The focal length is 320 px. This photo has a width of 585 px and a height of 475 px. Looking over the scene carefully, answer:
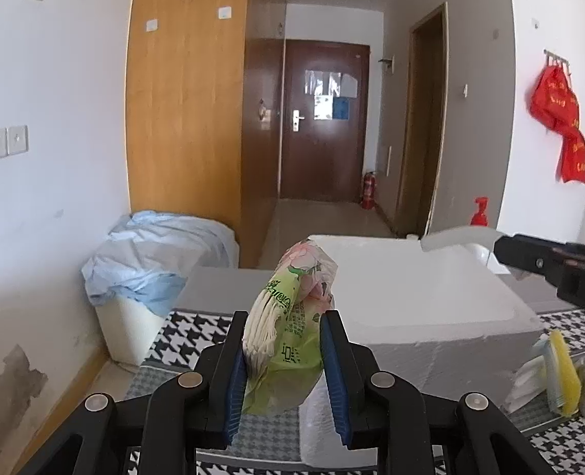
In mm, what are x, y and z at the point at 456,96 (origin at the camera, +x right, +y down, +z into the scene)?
(1061, -910, 1695)

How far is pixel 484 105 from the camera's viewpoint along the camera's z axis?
1388 mm

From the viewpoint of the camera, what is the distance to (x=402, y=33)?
2545 millimetres

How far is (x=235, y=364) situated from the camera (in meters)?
0.083

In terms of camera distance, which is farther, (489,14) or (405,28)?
(405,28)

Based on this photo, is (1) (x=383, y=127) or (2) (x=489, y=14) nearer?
(2) (x=489, y=14)

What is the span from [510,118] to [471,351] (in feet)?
4.927

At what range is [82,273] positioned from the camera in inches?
40.45

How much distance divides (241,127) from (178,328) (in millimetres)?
1101

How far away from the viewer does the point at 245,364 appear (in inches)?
3.68

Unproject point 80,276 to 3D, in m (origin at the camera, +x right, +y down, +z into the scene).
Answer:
(-0.855, 0.156, 1.059)

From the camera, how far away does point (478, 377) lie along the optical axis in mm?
184

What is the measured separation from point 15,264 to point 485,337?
43.97 inches

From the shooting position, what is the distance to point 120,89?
1201mm

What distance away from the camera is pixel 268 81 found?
2.155 m

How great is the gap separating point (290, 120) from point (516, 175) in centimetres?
289.6
